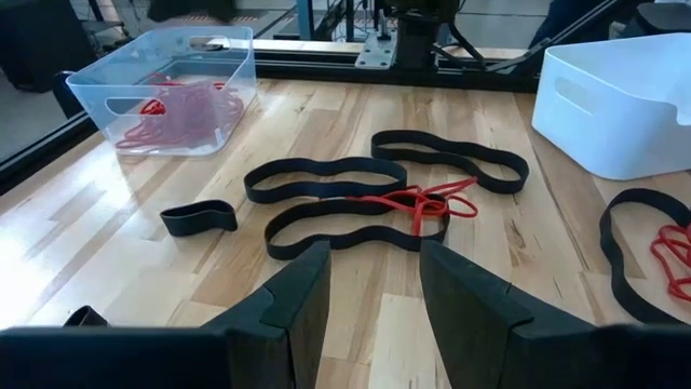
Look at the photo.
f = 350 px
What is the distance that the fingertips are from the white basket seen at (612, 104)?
28.8 cm
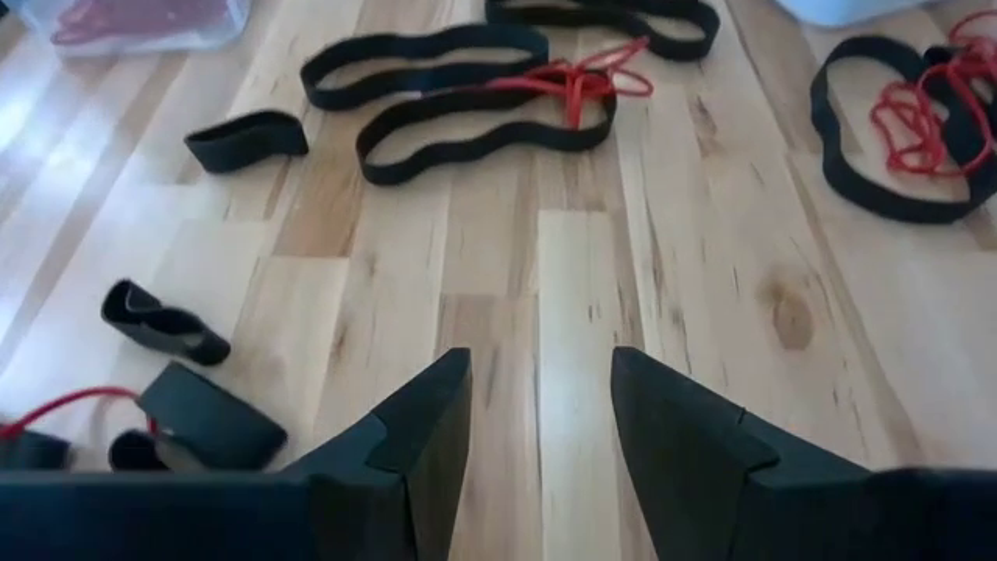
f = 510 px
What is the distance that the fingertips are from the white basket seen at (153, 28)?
34.9 cm
